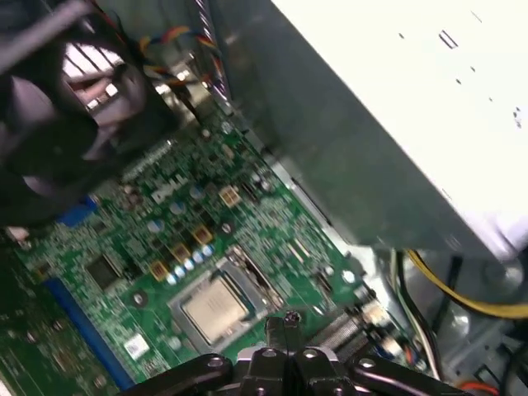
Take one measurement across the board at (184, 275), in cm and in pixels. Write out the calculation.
Physical size ≈ 15.9 cm
Edge pixels: (103, 338), (292, 194)
Apparent size = √((292 − 103)² + (338 − 194)²) = 238 px
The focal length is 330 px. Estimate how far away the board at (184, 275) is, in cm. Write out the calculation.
Depth = focal length × physical size / apparent size = 330 × 15.9 / 238 = 22.0 cm
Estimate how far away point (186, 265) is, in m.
0.213
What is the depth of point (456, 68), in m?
0.086
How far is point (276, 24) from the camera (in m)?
0.096
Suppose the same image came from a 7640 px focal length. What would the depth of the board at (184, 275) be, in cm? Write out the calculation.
Depth = focal length × physical size / apparent size = 7640 × 15.9 / 238 = 510.4 cm
